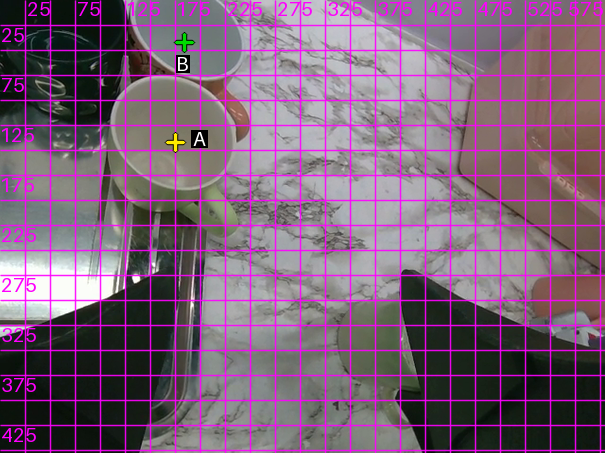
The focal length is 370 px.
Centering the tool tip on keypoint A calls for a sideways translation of 10.9 cm to the left.
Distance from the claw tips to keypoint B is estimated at 23.6 cm.
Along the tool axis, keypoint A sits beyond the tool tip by 19.0 cm.
